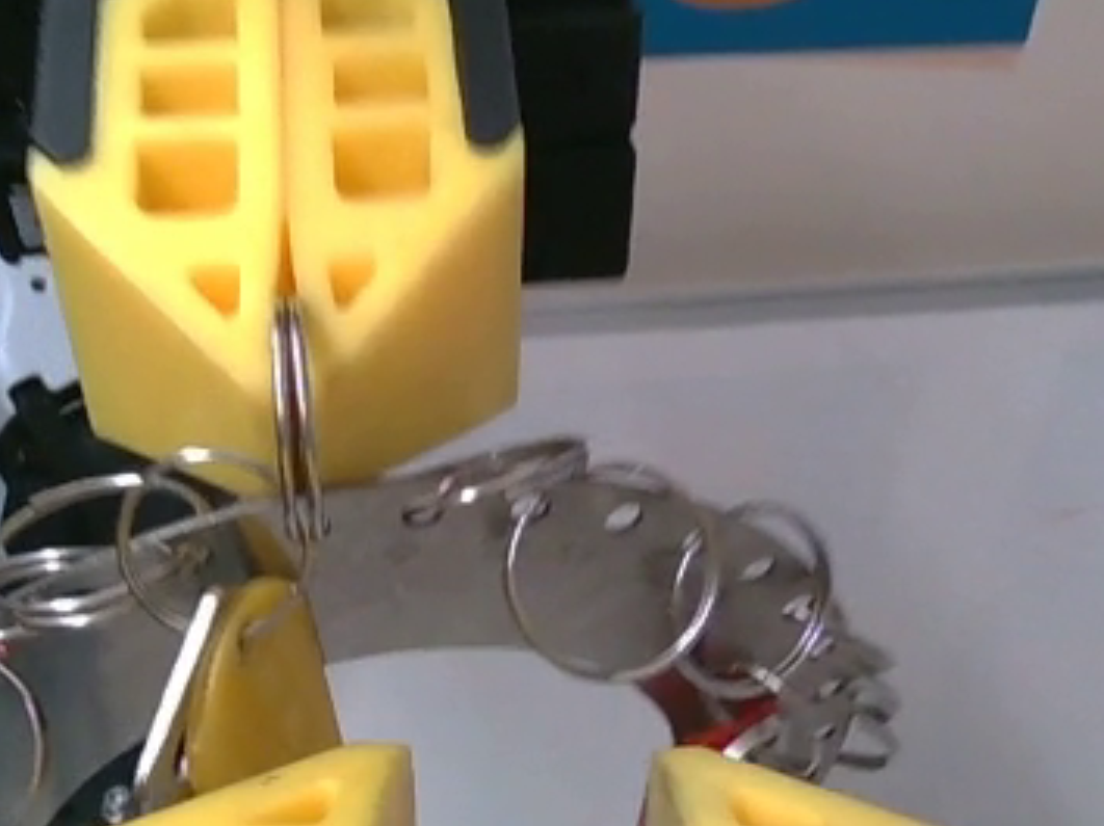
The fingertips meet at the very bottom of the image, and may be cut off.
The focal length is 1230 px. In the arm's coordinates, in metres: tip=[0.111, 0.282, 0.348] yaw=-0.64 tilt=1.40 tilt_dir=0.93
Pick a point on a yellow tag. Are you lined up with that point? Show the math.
Yellow tag: pixel (247, 677)
Going straight down, the gripper lands: below the image
Gap right in the image ≈ -0.027 m
Gap up in the image ≈ 0.017 m
Image right, in the arm's axes = (cos(yaw), sin(yaw)) = (cos(-0.64), sin(-0.64)) = (0.802, -0.597)
Image up, in the arm's axes = (-sin(yaw), cos(yaw)) = (0.597, 0.802)
Move = gap right × image right + gap up × image up = -0.027 × (0.802, -0.597) + 0.017 × (0.597, 0.802) = (-0.012, 0.030) m
Target = tip + move = (0.111, 0.282) + (-0.012, 0.030) = (0.099, 0.312) m
Length of the move = √((-0.012)² + 0.030²) = 0.032 m
Lined up (within 0.02 m)? 0.032 ≥ 0.02, so no
